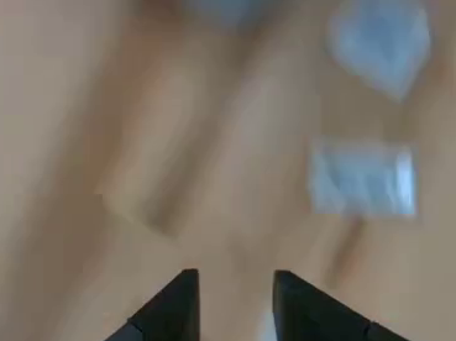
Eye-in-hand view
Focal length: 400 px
Q1. If this photo were cut into a left photo and a right photo, which one, left or right, would the crinkled pale packet seen at (362, 173) mostly fit into?
A1. Right.

Q2. Nudging the crinkled pale packet seen at (362, 173) sideways with fingers on its left side in the camera's view: away from the gripper or toward the gripper?
A2. Away from the gripper.

